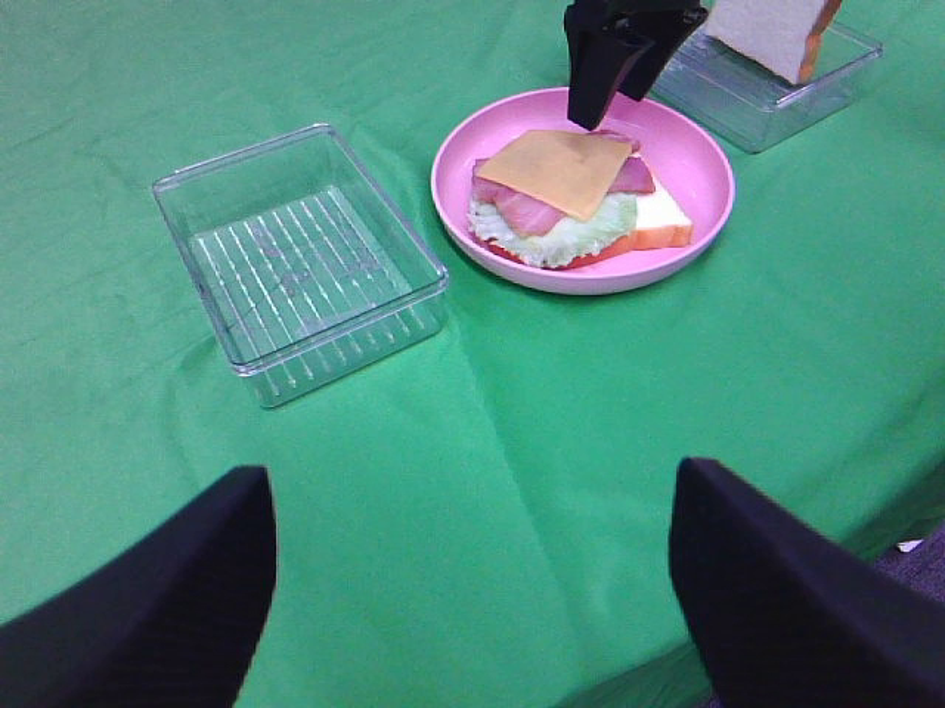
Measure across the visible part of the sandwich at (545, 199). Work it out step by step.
Physical size ≈ 14.1 cm
Edges: (470, 199), (674, 199)
Size in the image = 674 - 470 = 204 px
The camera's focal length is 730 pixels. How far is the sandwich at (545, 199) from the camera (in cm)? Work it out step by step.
Distance from the camera = focal length * physical size / size in the image = 730 * 14.1 / 204 = 50.5 cm
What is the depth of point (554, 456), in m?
0.402
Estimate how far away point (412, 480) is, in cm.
39.5
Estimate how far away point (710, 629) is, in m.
0.105
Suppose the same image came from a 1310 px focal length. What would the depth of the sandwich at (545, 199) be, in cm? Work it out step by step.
Distance from the camera = focal length * physical size / size in the image = 1310 * 14.1 / 204 = 90.5 cm
